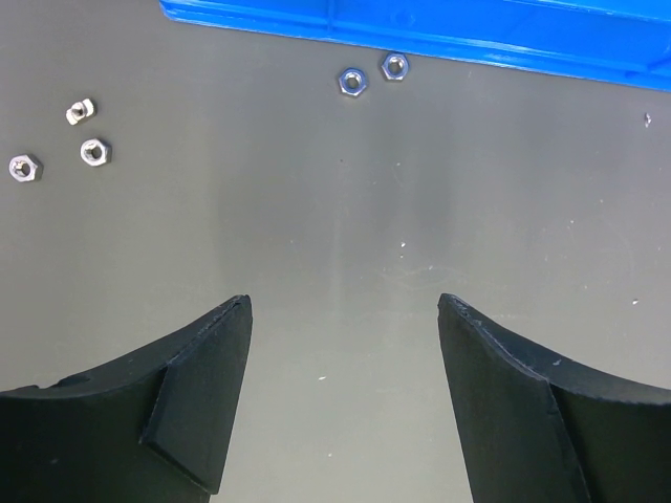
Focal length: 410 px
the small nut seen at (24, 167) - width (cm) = 1.7
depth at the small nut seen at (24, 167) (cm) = 21.8
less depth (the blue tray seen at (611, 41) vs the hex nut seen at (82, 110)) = blue tray
